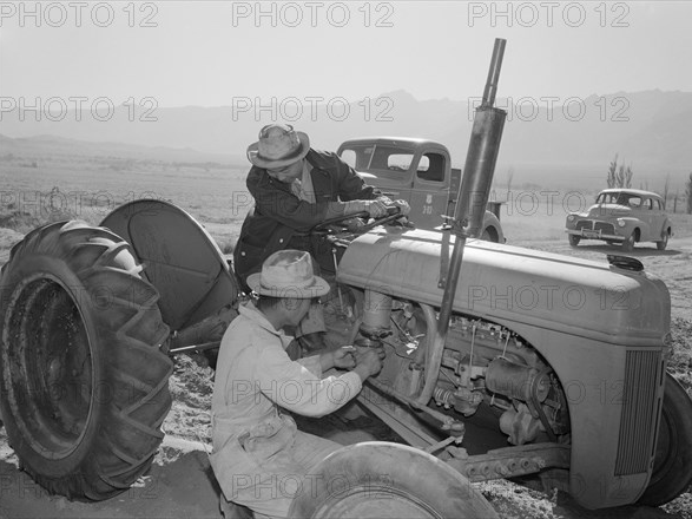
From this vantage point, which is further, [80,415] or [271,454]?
[80,415]

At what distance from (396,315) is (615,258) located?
50.7 inches

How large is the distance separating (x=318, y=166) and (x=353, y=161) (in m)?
6.92

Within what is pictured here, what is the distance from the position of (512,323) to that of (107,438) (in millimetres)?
2113

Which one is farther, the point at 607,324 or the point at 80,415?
the point at 80,415

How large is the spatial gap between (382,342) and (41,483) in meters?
2.06

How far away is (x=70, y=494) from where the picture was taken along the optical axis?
11.8ft

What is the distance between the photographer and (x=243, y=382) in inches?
112

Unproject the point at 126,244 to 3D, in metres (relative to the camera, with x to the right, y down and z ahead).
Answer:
(-1.23, -0.08, 3.80)

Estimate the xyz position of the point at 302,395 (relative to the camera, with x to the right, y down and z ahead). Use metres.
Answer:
(-0.17, 0.54, 2.69)

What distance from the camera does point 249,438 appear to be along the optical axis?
9.47ft

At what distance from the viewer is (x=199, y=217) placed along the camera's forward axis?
2314cm

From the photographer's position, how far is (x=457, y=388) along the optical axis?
3.74 m

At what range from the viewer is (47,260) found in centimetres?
370

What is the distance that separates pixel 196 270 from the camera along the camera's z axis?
4.85m

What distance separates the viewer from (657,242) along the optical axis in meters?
19.6

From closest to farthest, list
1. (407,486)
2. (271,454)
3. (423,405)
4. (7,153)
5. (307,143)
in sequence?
(407,486)
(271,454)
(423,405)
(307,143)
(7,153)

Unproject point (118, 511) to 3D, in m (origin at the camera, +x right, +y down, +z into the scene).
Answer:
(-1.24, 1.37, 3.69)

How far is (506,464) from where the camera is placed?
3.26 m

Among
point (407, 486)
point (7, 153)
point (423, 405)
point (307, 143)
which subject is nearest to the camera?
point (407, 486)

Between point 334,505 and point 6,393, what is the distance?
2.42 metres

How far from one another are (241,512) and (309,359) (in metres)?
0.73

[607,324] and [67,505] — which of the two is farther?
[67,505]
